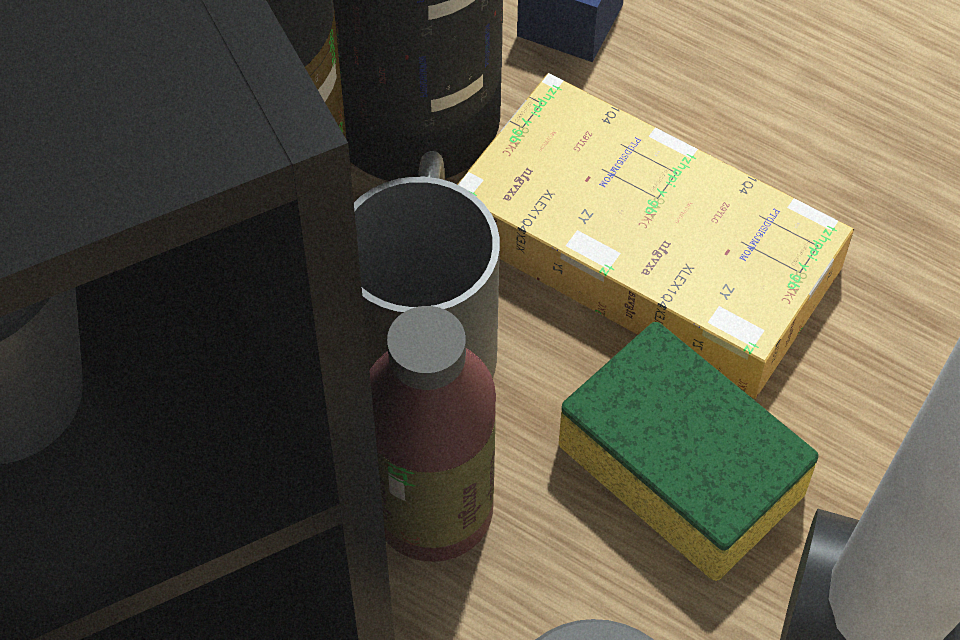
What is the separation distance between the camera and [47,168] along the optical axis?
0.45 m

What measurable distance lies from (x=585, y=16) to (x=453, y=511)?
291 millimetres

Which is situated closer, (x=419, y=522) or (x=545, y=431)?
(x=419, y=522)

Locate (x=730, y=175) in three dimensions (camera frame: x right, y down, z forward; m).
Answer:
(0.120, -0.069, 0.889)

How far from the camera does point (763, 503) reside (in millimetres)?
795

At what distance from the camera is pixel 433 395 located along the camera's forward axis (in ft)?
2.36

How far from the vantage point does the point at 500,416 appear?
86.1cm

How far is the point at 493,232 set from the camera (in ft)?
2.62

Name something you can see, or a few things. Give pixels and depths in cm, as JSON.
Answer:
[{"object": "bottle", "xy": [433, 437], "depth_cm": 73.1}, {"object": "sponge", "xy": [686, 449], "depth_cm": 80.8}]

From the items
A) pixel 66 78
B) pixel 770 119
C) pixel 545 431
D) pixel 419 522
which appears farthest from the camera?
pixel 770 119

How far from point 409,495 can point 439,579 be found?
6.6 cm

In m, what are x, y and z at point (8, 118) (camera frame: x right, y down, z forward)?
(-0.116, -0.050, 0.458)

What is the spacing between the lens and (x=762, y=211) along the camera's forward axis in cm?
87.9

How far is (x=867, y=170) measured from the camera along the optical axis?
935 mm

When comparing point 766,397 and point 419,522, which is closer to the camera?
point 419,522

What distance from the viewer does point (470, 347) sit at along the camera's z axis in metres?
0.82

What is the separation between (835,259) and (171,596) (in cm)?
39.2

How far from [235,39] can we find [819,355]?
0.47m
